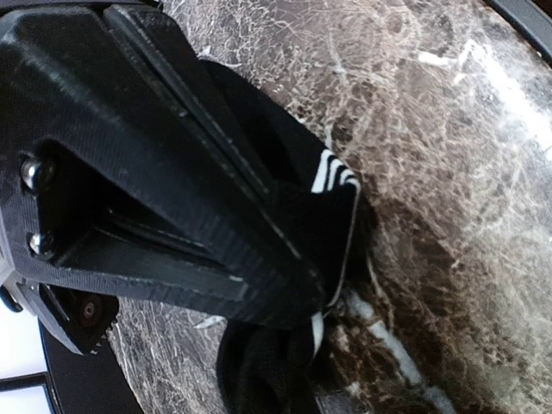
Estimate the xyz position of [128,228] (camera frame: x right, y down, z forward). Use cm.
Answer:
(-3.5, 0.5, 6.8)

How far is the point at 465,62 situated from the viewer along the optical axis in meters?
0.062

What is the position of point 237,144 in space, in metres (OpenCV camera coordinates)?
(-0.006, -0.012, 0.055)

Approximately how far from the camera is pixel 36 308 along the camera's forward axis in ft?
0.290

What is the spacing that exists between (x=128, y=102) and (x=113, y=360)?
12.51 inches

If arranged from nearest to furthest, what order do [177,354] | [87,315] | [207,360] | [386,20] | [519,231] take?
[519,231], [386,20], [87,315], [207,360], [177,354]

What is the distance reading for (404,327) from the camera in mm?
74

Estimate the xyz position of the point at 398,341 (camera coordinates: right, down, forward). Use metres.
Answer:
(0.038, 0.039, 0.075)

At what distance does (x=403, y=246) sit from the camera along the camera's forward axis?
0.076m

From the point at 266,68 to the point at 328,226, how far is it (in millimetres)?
83

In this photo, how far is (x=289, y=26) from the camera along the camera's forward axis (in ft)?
0.349

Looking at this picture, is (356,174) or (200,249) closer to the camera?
(200,249)

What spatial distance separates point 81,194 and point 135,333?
0.659ft

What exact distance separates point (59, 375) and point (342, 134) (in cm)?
31.6

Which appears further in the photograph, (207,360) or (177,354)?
(177,354)

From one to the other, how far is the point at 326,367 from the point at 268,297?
5.5 centimetres

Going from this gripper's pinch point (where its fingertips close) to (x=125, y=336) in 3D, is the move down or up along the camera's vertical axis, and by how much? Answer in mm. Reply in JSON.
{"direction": "down", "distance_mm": 63}

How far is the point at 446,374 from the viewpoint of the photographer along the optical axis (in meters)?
0.064

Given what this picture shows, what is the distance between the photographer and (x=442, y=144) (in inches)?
2.70

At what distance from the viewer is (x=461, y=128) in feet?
0.212

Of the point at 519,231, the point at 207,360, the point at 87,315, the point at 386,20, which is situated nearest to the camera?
the point at 519,231

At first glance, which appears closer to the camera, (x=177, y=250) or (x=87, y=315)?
(x=177, y=250)

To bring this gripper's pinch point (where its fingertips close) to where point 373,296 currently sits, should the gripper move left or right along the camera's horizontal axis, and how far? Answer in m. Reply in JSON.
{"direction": "right", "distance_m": 0.029}

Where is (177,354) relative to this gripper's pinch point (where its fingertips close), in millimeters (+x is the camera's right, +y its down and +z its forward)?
(-59, 36, 70)

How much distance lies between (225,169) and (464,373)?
8.1cm

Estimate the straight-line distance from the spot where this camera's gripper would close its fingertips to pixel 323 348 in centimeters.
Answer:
1.8

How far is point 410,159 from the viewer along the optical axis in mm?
75
